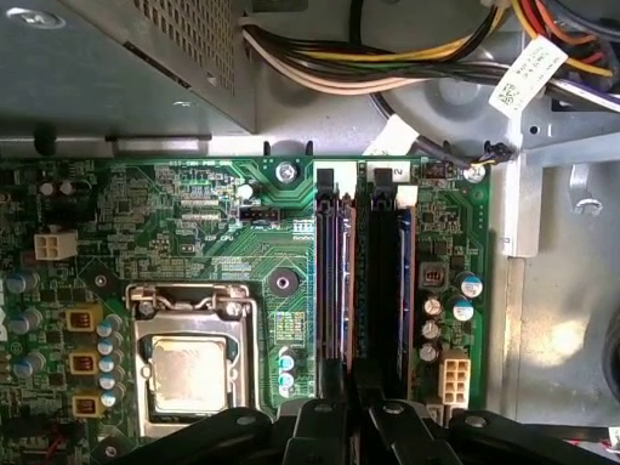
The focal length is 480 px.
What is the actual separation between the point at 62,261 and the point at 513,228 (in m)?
0.183

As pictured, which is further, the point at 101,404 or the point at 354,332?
the point at 101,404

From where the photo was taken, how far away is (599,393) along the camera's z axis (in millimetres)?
207

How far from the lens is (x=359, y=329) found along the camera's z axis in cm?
17.0

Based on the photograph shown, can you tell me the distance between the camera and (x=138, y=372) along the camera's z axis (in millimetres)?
193

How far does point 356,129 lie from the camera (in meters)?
0.193

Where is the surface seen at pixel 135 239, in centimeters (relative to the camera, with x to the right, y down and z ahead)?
(-7.0, 0.3, 19.3)

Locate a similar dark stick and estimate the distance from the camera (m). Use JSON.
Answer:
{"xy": [334, 290], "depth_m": 0.166}

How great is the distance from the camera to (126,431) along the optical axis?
200 millimetres

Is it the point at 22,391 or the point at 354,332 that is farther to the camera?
the point at 22,391

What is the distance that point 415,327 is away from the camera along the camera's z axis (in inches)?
7.08

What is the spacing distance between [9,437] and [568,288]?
250mm

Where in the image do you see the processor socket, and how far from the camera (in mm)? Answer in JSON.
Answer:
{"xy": [191, 370], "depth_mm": 192}

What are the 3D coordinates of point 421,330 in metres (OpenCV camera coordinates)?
(0.042, 0.037, 0.179)

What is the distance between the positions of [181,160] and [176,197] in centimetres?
1.4

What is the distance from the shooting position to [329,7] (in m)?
0.190

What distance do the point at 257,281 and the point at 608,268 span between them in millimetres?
149

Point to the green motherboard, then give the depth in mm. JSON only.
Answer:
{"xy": [198, 220], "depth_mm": 191}

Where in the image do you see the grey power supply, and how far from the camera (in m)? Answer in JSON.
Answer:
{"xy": [102, 26], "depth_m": 0.065}

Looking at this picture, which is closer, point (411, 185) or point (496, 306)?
point (411, 185)

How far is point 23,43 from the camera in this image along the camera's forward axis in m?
0.070
